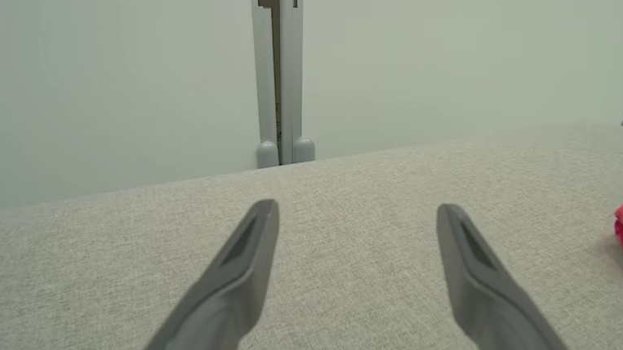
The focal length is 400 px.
Query: Which one is less deep in the scene, the spot at (248,14) or the spot at (184,233)?
Result: spot at (184,233)
Query: Checking: how far is the spot at (576,324) from my camera right now? Report lengths in centimeters.
Result: 18.8
Query: In terms of distance to the camera, which is greater: the spot at (436,104) or the spot at (202,154)?
Result: spot at (436,104)
Query: I want to know how far the spot at (300,155) is from the camera. Report lengths in centimeters.
Result: 77.3
Query: Looking at this photo, what's the depth of the spot at (379,95)? Report lengths in centimeters.
Result: 79.0
